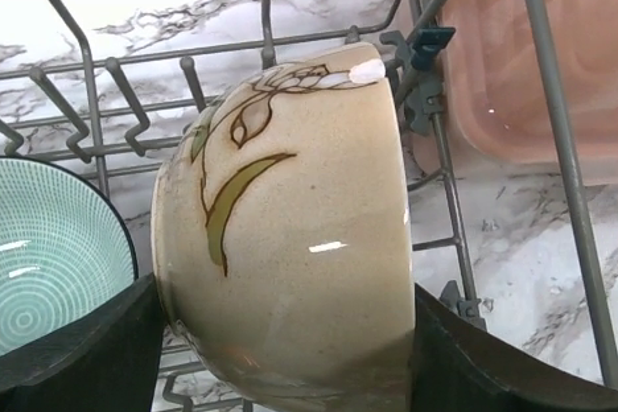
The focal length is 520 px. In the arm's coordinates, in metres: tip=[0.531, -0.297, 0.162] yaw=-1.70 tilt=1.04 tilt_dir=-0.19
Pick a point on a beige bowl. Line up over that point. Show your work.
Beige bowl: pixel (283, 238)
Going straight down, the gripper lands at: (280, 289)
Error right in the image ~ -0.001 m
Error up in the image ~ 0.010 m
Image right, in the arm's axes = (cos(yaw), sin(yaw)) = (cos(-1.70), sin(-1.70)) = (-0.129, -0.992)
Image up, in the arm's axes = (-sin(yaw), cos(yaw)) = (0.992, -0.129)
Move = error right * image right + error up * image up = -0.001 * (-0.129, -0.992) + 0.010 * (0.992, -0.129) = (0.010, 0.000) m
Goal = tip + move = (0.531, -0.297) + (0.010, 0.000) = (0.541, -0.297) m
Length of the move = sqrt(0.010**2 + 0.000**2) = 0.010 m
Lined up to begin with (within 0.02 m)? 0.010 < 0.02, so yes
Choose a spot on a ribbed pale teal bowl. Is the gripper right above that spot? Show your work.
Ribbed pale teal bowl: pixel (1, 250)
Going straight down, the gripper lands at: (280, 289)
Error right in the image ~ -0.122 m
Error up in the image ~ 0.021 m
Image right, in the arm's axes = (cos(yaw), sin(yaw)) = (cos(-1.70), sin(-1.70)) = (-0.129, -0.992)
Image up, in the arm's axes = (-sin(yaw), cos(yaw)) = (0.992, -0.129)
Move = error right * image right + error up * image up = -0.122 * (-0.129, -0.992) + 0.021 * (0.992, -0.129) = (0.037, 0.118) m
Goal = tip + move = (0.531, -0.297) + (0.037, 0.118) = (0.568, -0.179) m
Length of the move = sqrt(0.037**2 + 0.118**2) = 0.124 m
Lined up (within 0.02 m)? 0.124 >= 0.02, so no
